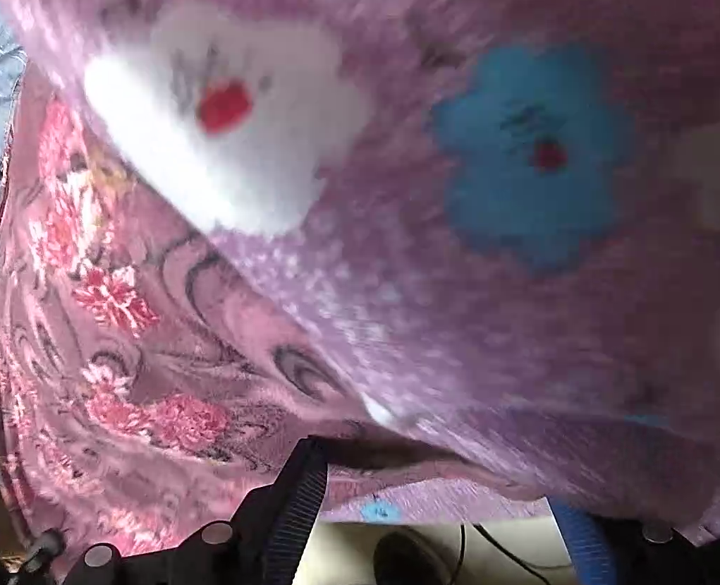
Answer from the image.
Question: How far is the spot at pixel (261, 538) from me, looking through this camera? Reply in plain English.
Answer: Along the camera's viewing axis, the spot at pixel (261, 538) is 2.9 inches out.

Question: How far is the spot at pixel (671, 541) from me, looking through this camera? Reply in plain English.
Answer: Along the camera's viewing axis, the spot at pixel (671, 541) is 2.1 inches out.

Question: How far is the spot at pixel (124, 572) from me, looking through this camera? Reply in plain English.
Answer: Along the camera's viewing axis, the spot at pixel (124, 572) is 2.5 inches out.

Question: How far is the spot at pixel (617, 563) from me, looking through this camera? Reply in plain English.
Answer: Along the camera's viewing axis, the spot at pixel (617, 563) is 2.2 inches out.

Question: How far is the spot at pixel (584, 527) from me, looking through this camera? Reply in plain English.
Answer: Along the camera's viewing axis, the spot at pixel (584, 527) is 2.6 inches out.

